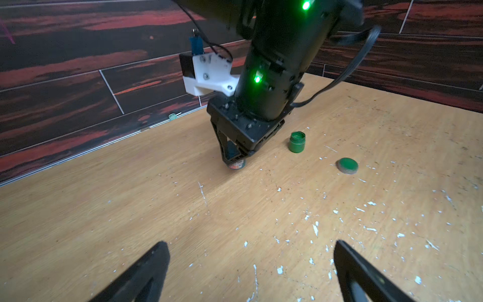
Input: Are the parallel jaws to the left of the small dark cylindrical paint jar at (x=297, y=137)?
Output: Yes.
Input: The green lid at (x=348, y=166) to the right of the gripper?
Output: Yes.
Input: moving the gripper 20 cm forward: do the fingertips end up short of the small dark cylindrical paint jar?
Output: Yes.
